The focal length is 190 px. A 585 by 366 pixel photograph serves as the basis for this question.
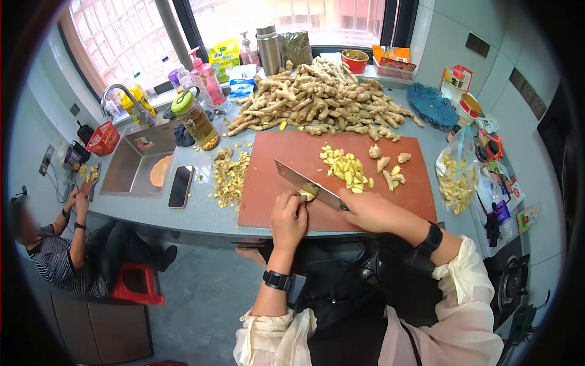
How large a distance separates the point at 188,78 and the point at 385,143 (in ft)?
2.50

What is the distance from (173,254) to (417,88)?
189.2 centimetres

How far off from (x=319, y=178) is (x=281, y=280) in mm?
266

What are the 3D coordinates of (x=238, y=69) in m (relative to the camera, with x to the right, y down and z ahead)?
(-0.235, -0.473, 0.681)

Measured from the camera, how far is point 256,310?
321 millimetres

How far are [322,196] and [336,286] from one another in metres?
0.28

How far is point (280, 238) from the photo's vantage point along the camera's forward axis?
1.264 feet

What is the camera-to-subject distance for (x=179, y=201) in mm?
495

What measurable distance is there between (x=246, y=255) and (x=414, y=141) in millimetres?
947

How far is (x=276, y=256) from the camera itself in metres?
0.38

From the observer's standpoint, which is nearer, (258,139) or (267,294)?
(267,294)

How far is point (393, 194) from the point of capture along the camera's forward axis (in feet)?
1.43

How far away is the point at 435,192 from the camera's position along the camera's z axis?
440 mm

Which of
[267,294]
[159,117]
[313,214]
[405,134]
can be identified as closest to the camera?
[267,294]

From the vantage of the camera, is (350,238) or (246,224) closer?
(246,224)

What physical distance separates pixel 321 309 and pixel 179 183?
562 mm

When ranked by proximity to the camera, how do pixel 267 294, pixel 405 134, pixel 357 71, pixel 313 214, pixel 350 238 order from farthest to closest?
pixel 350 238, pixel 357 71, pixel 405 134, pixel 313 214, pixel 267 294

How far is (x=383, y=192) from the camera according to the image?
0.44 m

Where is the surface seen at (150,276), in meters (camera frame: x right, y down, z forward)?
(-1.138, 0.777, 1.006)

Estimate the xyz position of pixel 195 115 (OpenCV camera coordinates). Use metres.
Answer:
(-0.279, -0.179, 0.457)

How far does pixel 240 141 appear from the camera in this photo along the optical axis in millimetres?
584

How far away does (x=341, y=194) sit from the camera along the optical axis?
0.36 metres

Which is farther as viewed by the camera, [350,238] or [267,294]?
[350,238]
